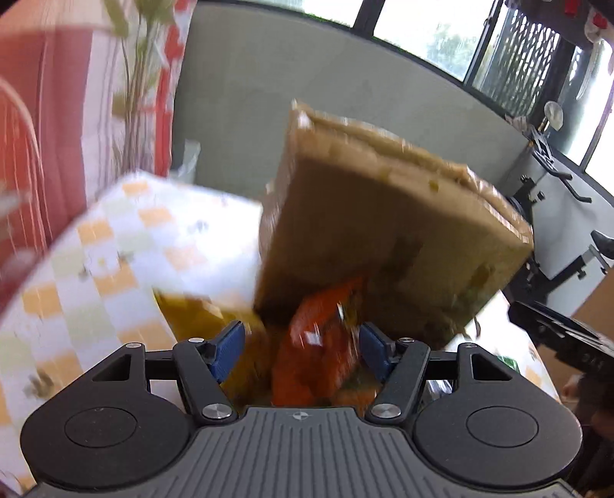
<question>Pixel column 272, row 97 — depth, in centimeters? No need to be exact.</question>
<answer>123</answer>
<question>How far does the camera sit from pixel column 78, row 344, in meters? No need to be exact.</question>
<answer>0.23</answer>
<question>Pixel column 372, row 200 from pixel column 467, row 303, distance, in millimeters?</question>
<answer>192</answer>
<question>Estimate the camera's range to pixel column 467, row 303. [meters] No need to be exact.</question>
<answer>0.30</answer>
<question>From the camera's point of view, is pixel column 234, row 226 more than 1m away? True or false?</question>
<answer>false</answer>
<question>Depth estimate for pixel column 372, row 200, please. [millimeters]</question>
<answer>222</answer>
